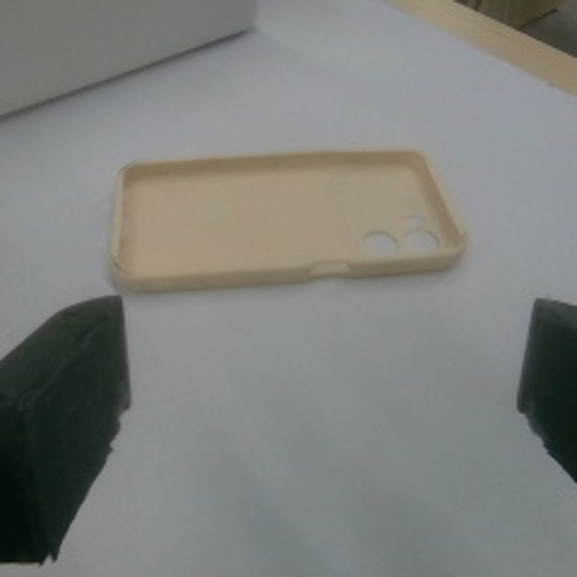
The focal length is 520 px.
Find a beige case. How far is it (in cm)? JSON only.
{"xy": [287, 222], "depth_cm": 26.3}
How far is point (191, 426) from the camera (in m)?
0.198
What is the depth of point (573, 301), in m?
0.242
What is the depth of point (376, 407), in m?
0.206
